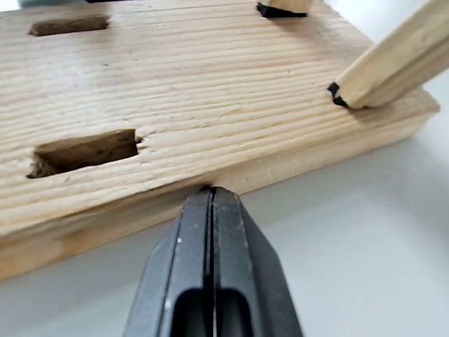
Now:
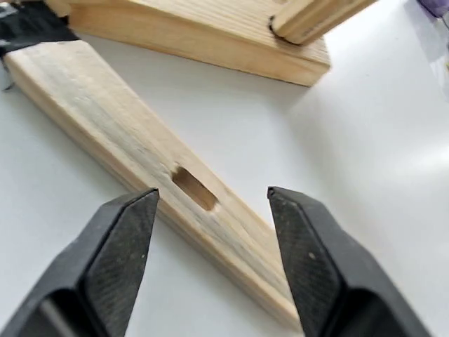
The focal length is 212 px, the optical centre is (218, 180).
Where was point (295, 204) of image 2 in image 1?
on the gripper
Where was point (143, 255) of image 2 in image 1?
on the gripper
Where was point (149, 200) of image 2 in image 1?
on the gripper
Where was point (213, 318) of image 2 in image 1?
out of view
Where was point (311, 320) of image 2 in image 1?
on the gripper
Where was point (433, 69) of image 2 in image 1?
out of view
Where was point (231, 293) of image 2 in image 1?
out of view
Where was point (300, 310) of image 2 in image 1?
on the gripper
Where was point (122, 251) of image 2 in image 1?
on the gripper
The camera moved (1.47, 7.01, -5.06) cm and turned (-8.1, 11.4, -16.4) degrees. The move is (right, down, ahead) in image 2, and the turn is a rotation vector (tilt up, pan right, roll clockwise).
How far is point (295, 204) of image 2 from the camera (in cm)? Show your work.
In image 1: it moves with the camera, so can't triangulate
Estimated depth ≈ 7.2 cm
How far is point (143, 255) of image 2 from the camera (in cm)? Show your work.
In image 1: it moves with the camera, so can't triangulate
Estimated depth ≈ 8.4 cm
